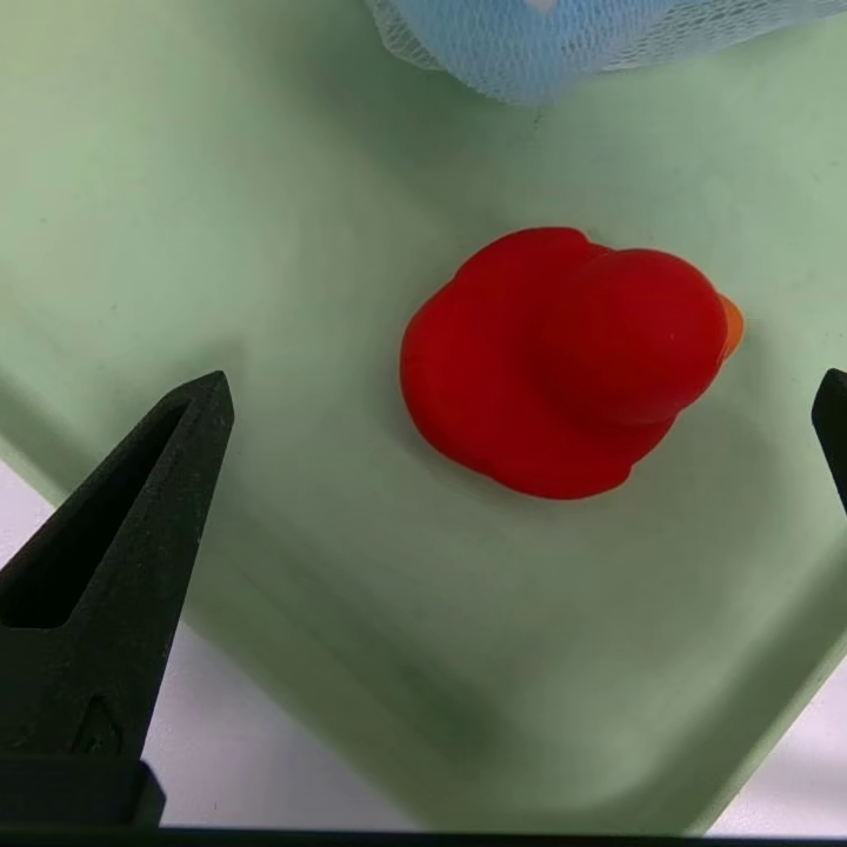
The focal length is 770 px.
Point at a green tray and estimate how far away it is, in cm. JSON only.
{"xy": [111, 198], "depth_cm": 14.0}
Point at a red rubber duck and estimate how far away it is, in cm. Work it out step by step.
Pixel: (571, 339)
Edge pixels: (461, 463), (651, 250)
Span in pixels = √((651 - 461)² + (463 - 250)²) = 285 px
True span ≈ 4.5 cm
Depth = focal length · true span / span in pixels = 770 · 4.5 / 285 = 12.2 cm
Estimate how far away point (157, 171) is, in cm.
14.1
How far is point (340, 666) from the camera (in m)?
0.139
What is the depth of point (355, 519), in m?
0.141
